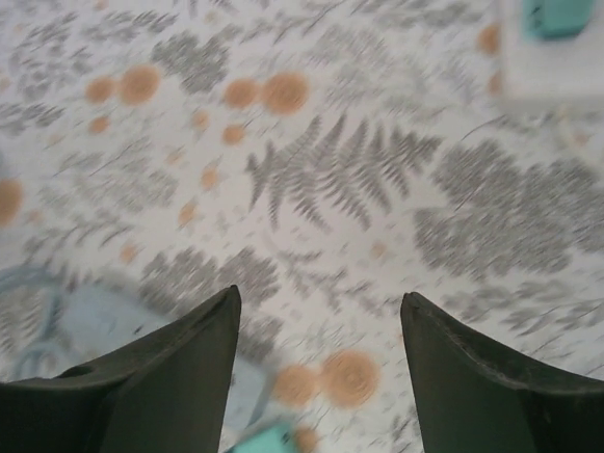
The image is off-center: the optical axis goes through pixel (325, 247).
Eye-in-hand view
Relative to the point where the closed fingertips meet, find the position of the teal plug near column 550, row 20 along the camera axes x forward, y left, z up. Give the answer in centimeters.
(11.5, -14.9, 16.8)
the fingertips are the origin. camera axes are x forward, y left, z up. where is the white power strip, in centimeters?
(14.2, -18.5, 14.5)
